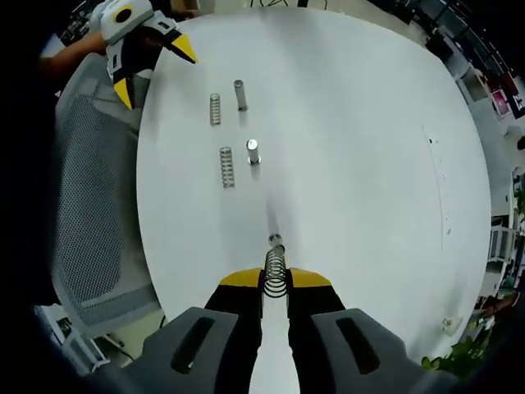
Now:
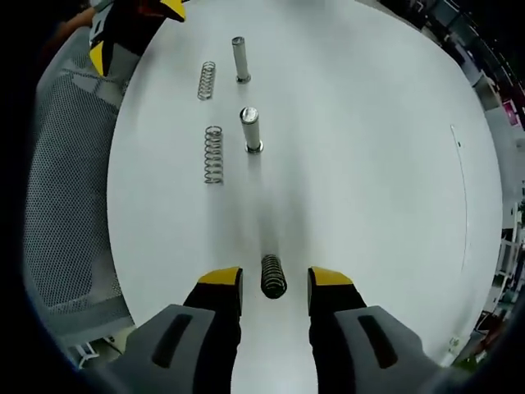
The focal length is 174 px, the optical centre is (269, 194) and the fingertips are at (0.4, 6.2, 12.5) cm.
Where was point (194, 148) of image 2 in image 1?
[209, 164]
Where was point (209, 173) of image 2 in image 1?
[223, 183]
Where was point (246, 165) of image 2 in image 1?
[250, 175]
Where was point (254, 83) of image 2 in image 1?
[252, 108]
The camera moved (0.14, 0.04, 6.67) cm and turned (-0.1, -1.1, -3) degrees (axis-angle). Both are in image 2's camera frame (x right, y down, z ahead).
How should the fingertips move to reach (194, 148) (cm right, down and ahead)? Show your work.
Same point in image 1: (209, 164)
Lens distortion: too large to triangulate
Depth ≈ 15.5 cm
Right of the camera ≈ -7.3 cm
Down from the camera ≈ -4.4 cm
From the fingertips = (right, down, depth) - fingertips = (-7.3, -4.4, 15.5) - (0.4, 6.2, 12.5) = (-7.7, -10.6, 3.0) cm
Would the fingertips close on that exact spot? no
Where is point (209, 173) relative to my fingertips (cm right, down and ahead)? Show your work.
Same point in image 1: (223, 183)
Lens distortion: too large to triangulate
Depth ≈ 15.2 cm
Right of the camera ≈ -5.5 cm
Down from the camera ≈ -1.9 cm
From the fingertips = (right, down, depth) - fingertips = (-5.5, -1.9, 15.2) - (0.4, 6.2, 12.5) = (-5.9, -8.1, 2.7) cm
Would the fingertips close on that exact spot? no
